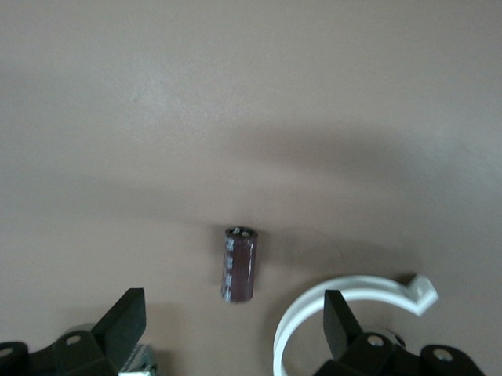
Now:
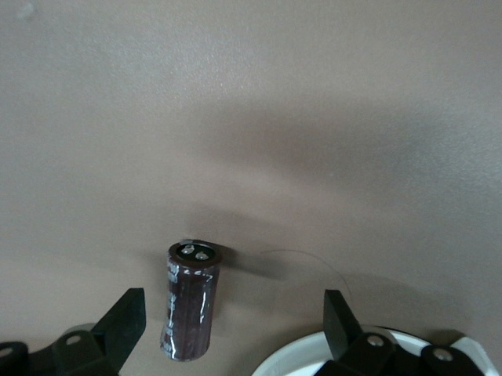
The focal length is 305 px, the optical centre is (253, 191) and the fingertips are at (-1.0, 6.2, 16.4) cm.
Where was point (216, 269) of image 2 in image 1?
[255, 242]
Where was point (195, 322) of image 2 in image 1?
[245, 276]
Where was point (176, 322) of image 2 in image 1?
[233, 277]
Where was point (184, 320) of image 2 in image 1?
[238, 276]
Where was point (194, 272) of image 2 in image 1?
[243, 242]
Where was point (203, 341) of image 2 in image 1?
[249, 289]
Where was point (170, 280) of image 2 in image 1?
[228, 250]
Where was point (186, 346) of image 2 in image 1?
[239, 293]
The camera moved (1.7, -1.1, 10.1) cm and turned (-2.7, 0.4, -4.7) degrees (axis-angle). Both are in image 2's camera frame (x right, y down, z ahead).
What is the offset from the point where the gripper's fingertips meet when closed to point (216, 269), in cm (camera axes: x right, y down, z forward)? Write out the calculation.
In image 1: (255, 242)
Lens distortion: small
With the camera's turn undone = (255, 242) rotated by (2.7, -0.4, 4.7) degrees = (249, 227)
Shift in y = 227 - 269 = -42 px
Pixels from centre = 227 - 191 = 36 px
Depth = (focal length · move down - pixels from centre · move ahead) / shift = (305 · (-1.1) - 36 · 10.1) / (-42) = (-335.5 - 363.6) / (-42) = -699.1 / (-42) = 16.6 cm
Right of the camera = (x - centre x) · depth / focal length = (216 - 253) · 16.6 / 305 = -2.0 cm
Down from the camera = (y - centre y) · depth / focal length = (269 - 191) · 16.6 / 305 = 4.2 cm
From the fingertips = (right, down, depth) - fingertips = (-2.0, 4.2, 16.6) - (-1.0, 6.2, 16.4) = (-1.0, -2.0, 0.2) cm
Is that point where the fingertips would close? no
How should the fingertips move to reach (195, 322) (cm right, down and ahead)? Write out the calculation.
In image 1: (245, 276)
Lens distortion: small
With the camera's turn undone = (245, 276) rotated by (2.7, -0.4, 4.7) degrees = (237, 260)
Shift in y = 260 - 322 = -62 px
Pixels from centre = 260 - 191 = 69 px
Depth = (focal length · move down - pixels from centre · move ahead) / shift = (305 · (-1.1) - 69 · 10.1) / (-62) = (-335.5 - 696.9) / (-62) = -1032.4 / (-62) = 16.7 cm
Right of the camera = (x - centre x) · depth / focal length = (195 - 253) · 16.7 / 305 = -3.2 cm
Down from the camera = (y - centre y) · depth / focal length = (322 - 191) · 16.7 / 305 = 7.2 cm
From the fingertips = (right, down, depth) - fingertips = (-3.2, 7.2, 16.7) - (-1.0, 6.2, 16.4) = (-2.2, 1.0, 0.3) cm
Is that point where the fingertips would close? maybe
